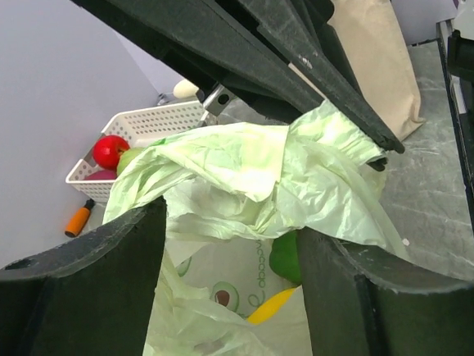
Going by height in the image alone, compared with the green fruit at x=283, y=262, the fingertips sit higher.
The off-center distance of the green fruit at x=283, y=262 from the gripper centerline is 5.2 centimeters right.
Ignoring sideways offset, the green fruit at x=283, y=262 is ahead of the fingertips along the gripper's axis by 10.0 centimeters.
